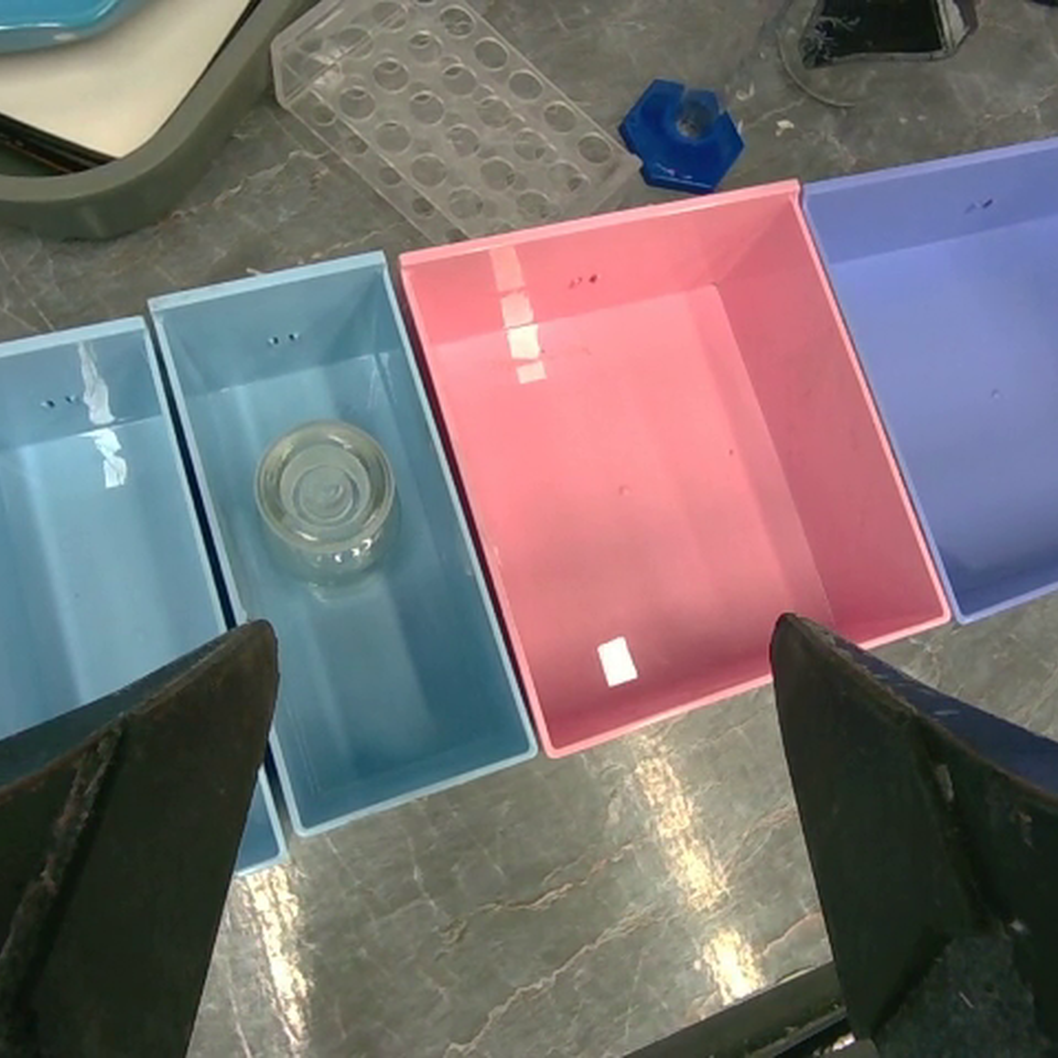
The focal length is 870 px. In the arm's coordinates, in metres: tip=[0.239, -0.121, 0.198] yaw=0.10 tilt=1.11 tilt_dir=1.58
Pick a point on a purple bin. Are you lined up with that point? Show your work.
Purple bin: at (1050, 331)
Where the gripper would land if lowered vertically: (443, 687)
Gap right in the picture ≈ 0.287 m
Gap up in the picture ≈ 0.166 m
Picture right, in the arm's axes = (cos(yaw), sin(yaw)) = (cos(0.10), sin(0.10)) = (0.995, 0.100)
Picture up, in the arm's axes = (-sin(yaw), cos(yaw)) = (-0.100, 0.995)
Move = gap right × picture right + gap up × picture up = 0.287 × (0.995, 0.100) + 0.166 × (-0.100, 0.995) = (0.269, 0.194) m
Goal = tip + move = (0.239, -0.121) + (0.269, 0.194) = (0.508, 0.073) m
Distance to move = √(0.269² + 0.194²) = 0.332 m
Lined up (within 0.02 m)? 0.332 ≥ 0.02, so no
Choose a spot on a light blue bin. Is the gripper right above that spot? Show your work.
Light blue bin: at (411, 662)
Where the gripper would land if lowered vertically: (443, 687)
Gap right in the picture ≈ -0.012 m
Gap up in the picture ≈ 0.009 m
Picture right, in the arm's axes = (cos(yaw), sin(yaw)) = (cos(0.10), sin(0.10)) = (0.995, 0.100)
Picture up, in the arm's axes = (-sin(yaw), cos(yaw)) = (-0.100, 0.995)
Move = gap right × picture right + gap up × picture up = -0.012 × (0.995, 0.100) + 0.009 × (-0.100, 0.995) = (-0.013, 0.008) m
Goal = tip + move = (0.239, -0.121) + (-0.013, 0.008) = (0.226, -0.113) m
Distance to move = √((-0.013)² + 0.008²) = 0.015 m
Lined up (within 0.02 m)? 0.015 < 0.02, so yes
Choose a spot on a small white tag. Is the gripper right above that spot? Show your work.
Small white tag: at (613, 657)
Where the gripper would land if lowered vertically: (443, 687)
Gap right in the picture ≈ 0.067 m
Gap up in the picture ≈ 0.011 m
Picture right, in the arm's axes = (cos(yaw), sin(yaw)) = (cos(0.10), sin(0.10)) = (0.995, 0.100)
Picture up, in the arm's axes = (-sin(yaw), cos(yaw)) = (-0.100, 0.995)
Move = gap right × picture right + gap up × picture up = 0.067 × (0.995, 0.100) + 0.011 × (-0.100, 0.995) = (0.066, 0.018) m
Goal = tip + move = (0.239, -0.121) + (0.066, 0.018) = (0.305, -0.103) m
Distance to move = √(0.066² + 0.018²) = 0.068 m
Lined up (within 0.02 m)? 0.068 ≥ 0.02, so no
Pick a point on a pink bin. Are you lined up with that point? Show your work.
Pink bin: at (653, 397)
Where the gripper would land if lowered vertically: (443, 687)
Gap right in the picture ≈ 0.086 m
Gap up in the picture ≈ 0.120 m
Picture right, in the arm's axes = (cos(yaw), sin(yaw)) = (cos(0.10), sin(0.10)) = (0.995, 0.100)
Picture up, in the arm's axes = (-sin(yaw), cos(yaw)) = (-0.100, 0.995)
Move = gap right × picture right + gap up × picture up = 0.086 × (0.995, 0.100) + 0.120 × (-0.100, 0.995) = (0.074, 0.128) m
Goal = tip + move = (0.239, -0.121) + (0.074, 0.128) = (0.313, 0.007) m
Distance to move = √(0.074² + 0.128²) = 0.148 m
Lined up (within 0.02 m)? 0.148 ≥ 0.02, so no
